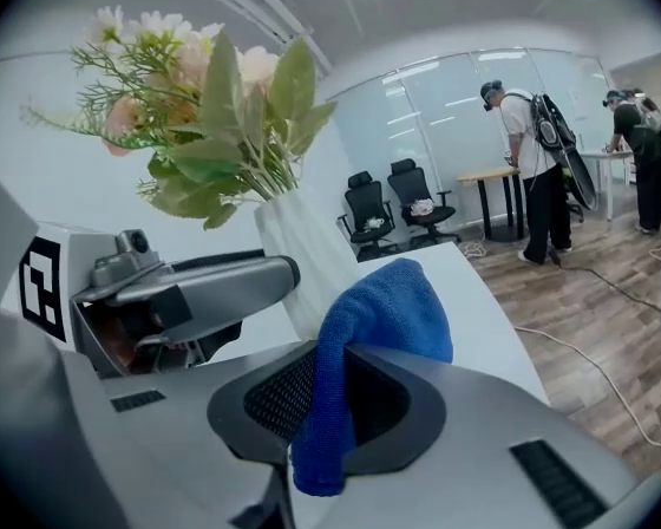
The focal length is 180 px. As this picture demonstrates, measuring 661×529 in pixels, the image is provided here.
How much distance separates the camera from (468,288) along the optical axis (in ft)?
0.88

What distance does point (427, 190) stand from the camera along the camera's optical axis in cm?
203.8

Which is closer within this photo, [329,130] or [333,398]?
[333,398]

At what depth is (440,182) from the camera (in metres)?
2.07

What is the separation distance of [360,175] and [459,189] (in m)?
1.42

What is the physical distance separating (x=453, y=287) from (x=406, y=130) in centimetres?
255.0

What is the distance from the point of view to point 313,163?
1.84m

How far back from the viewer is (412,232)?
236.3cm

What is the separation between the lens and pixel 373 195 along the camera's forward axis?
7.273ft

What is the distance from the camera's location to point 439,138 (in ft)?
5.92

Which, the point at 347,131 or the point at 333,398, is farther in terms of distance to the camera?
the point at 347,131

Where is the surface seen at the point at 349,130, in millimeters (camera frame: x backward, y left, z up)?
(-2089, -261, 1854)

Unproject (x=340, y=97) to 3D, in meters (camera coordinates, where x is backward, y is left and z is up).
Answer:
(-1.891, -0.123, 2.309)

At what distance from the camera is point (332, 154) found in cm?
228.5

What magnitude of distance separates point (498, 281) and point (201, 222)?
2.04 meters

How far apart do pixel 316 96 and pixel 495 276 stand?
10.092 feet

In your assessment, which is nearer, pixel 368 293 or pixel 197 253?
pixel 368 293
